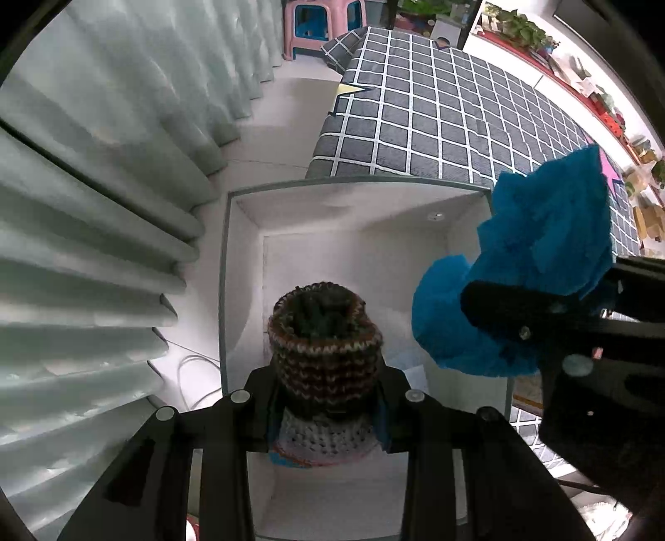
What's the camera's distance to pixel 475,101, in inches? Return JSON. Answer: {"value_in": 11.3}
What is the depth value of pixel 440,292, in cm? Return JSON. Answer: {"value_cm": 11.5}
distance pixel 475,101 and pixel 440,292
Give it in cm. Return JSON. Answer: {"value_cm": 39.5}
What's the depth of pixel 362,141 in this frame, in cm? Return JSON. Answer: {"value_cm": 27.0}
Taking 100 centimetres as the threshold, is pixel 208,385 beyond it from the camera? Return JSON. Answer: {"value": false}
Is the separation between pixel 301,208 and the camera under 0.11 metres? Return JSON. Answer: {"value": false}
